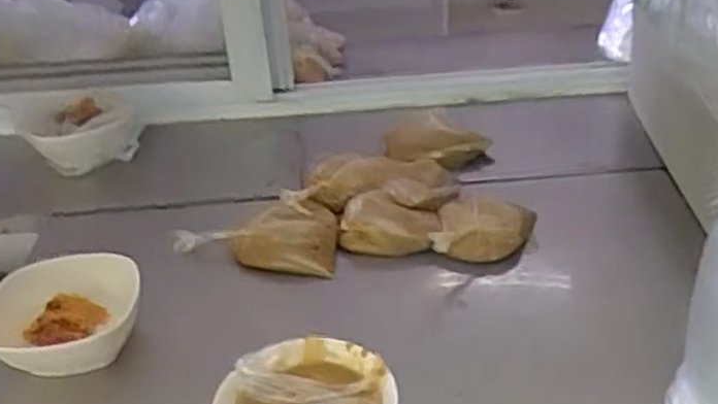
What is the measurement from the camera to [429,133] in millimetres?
1041

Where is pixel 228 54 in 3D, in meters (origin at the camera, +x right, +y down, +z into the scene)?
(-0.179, -0.203, 1.120)

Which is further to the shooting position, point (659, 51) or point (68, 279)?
point (659, 51)

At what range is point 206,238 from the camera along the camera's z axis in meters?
0.869

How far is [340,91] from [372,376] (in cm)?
58.7

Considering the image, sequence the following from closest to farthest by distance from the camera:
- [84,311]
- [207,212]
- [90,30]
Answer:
1. [84,311]
2. [207,212]
3. [90,30]

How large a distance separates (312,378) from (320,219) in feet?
0.862

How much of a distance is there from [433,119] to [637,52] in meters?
0.296

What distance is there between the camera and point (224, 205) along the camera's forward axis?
95.0 cm

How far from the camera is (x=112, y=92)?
107.8 centimetres

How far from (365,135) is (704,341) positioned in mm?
628

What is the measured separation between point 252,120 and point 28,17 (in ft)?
1.136

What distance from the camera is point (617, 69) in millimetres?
1140

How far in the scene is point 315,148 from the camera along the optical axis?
1.140m

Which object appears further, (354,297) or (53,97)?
(53,97)

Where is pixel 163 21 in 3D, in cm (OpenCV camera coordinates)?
(-28.5, -26.4, 119.5)

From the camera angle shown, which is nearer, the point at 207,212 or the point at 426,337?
the point at 426,337

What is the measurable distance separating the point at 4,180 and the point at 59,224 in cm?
15.4

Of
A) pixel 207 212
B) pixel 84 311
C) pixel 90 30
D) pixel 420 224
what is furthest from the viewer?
pixel 90 30

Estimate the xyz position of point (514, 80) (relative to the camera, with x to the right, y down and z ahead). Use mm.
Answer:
(222, -173, 1149)

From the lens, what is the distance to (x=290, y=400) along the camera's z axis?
2.096 feet

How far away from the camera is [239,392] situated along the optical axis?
643 millimetres

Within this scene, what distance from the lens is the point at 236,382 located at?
64.4 cm
